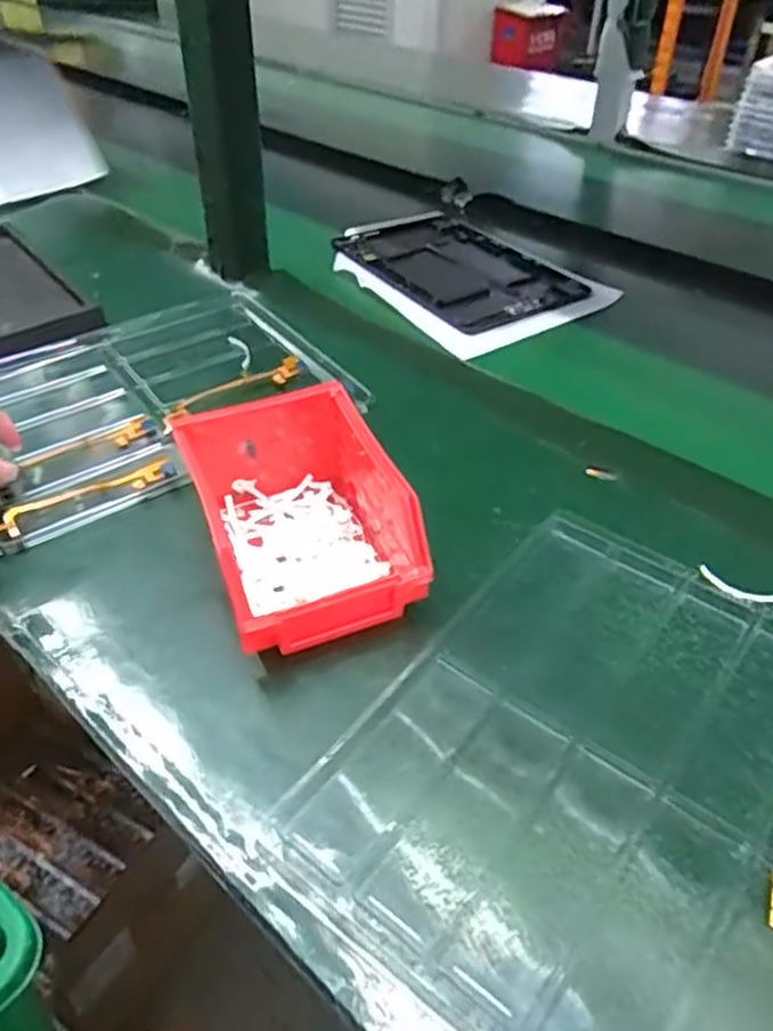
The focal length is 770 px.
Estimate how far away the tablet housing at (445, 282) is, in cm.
77.7
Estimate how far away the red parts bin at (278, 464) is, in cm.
43.0
